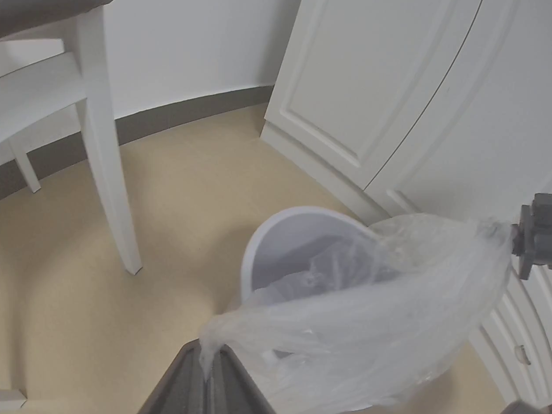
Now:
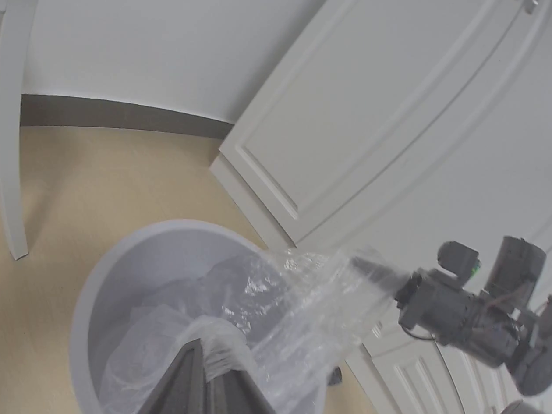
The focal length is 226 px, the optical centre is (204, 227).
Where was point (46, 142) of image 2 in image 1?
hidden
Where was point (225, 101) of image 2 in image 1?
[253, 67]
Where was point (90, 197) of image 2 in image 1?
[172, 202]
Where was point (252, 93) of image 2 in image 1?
[275, 50]
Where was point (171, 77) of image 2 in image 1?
[197, 66]
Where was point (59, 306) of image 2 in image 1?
[183, 301]
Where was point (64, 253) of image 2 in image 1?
[171, 257]
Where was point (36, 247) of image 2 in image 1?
[147, 259]
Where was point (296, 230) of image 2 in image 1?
[361, 177]
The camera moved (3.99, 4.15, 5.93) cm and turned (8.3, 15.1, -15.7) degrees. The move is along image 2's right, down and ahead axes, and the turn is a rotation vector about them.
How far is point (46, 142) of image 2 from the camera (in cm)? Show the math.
Match in image 1: hidden, so can't triangulate
Depth by eye ≈ 48.8 cm
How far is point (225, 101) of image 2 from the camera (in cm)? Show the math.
Match in image 1: (253, 67)
Lens distortion: too large to triangulate
Depth by eye ≈ 84.9 cm
